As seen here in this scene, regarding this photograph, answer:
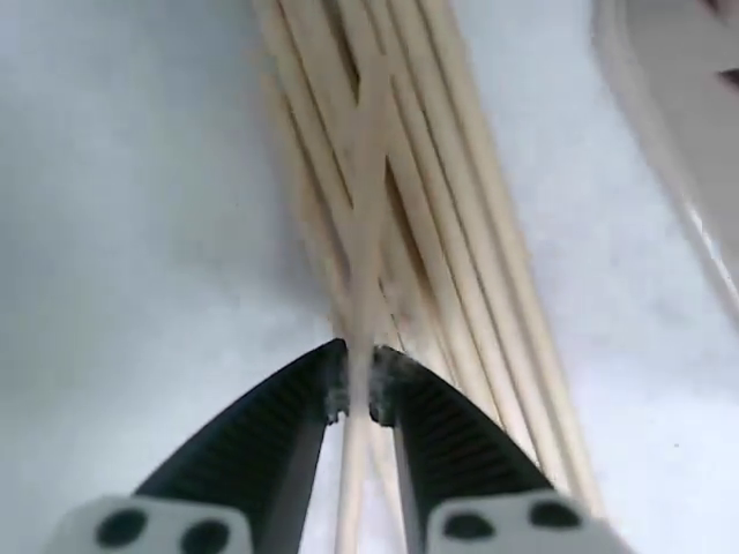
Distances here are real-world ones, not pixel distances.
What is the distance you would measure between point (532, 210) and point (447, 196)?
2.4 cm

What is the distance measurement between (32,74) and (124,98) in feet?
0.066

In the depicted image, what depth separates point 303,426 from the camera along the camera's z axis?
0.339ft

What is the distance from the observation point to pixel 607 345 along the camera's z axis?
0.142 meters

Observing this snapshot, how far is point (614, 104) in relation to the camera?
0.126 metres

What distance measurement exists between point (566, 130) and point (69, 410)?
144mm

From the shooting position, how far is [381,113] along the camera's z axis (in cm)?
11.5

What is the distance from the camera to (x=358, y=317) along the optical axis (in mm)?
125

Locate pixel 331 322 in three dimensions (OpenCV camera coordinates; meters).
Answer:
(-0.012, 0.011, 0.130)

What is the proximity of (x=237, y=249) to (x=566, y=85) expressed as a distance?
0.290ft

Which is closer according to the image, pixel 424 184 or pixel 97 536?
pixel 97 536

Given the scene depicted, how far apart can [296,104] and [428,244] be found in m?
0.044

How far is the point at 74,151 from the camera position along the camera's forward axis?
12.0cm

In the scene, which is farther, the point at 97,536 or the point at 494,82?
the point at 494,82

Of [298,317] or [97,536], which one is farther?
[298,317]

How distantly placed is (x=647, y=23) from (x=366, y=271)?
0.269 feet

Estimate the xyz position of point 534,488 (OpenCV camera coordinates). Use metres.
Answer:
(0.025, 0.034, 0.084)

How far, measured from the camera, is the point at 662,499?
15.3 centimetres

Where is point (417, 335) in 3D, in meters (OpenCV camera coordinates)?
(0.009, 0.014, 0.128)

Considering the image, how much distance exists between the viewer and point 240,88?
11.9cm

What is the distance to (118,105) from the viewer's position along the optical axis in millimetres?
119
